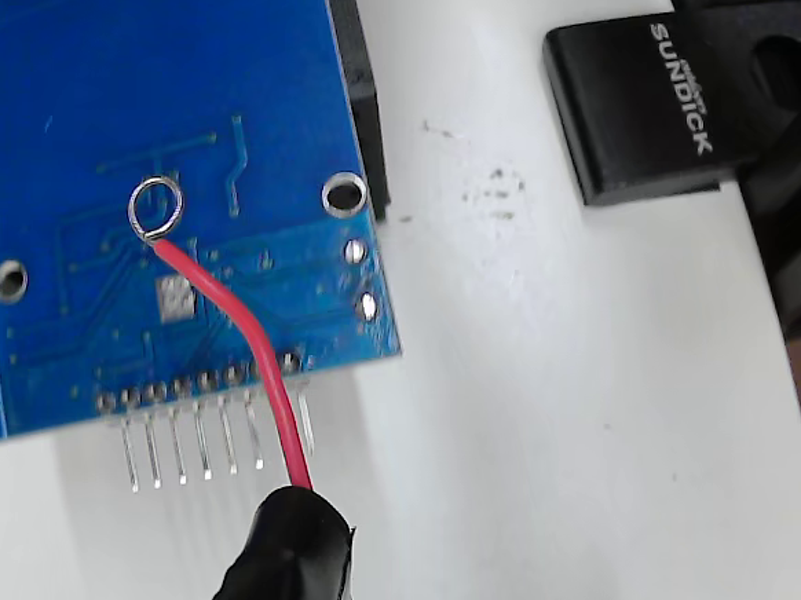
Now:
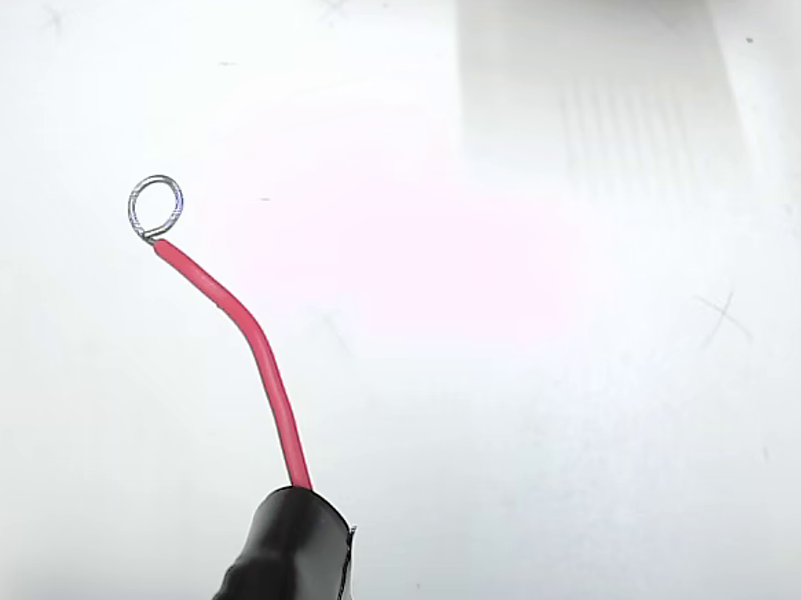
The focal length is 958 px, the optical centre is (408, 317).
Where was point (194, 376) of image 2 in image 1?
out of view
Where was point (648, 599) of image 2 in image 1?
out of view
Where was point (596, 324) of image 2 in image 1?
out of view
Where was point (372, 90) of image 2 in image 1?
out of view
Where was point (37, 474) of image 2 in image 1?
out of view
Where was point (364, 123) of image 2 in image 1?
out of view
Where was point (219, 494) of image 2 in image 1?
out of view
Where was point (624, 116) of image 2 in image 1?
[235, 506]
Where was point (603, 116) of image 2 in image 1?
[212, 511]
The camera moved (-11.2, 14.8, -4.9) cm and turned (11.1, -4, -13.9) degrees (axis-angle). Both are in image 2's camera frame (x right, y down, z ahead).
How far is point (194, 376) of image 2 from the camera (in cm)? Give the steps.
In image 1: out of view, so can't triangulate
Depth ~ 25.3 cm
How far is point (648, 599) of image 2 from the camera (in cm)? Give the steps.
In image 1: out of view, so can't triangulate
Depth ~ 22.3 cm
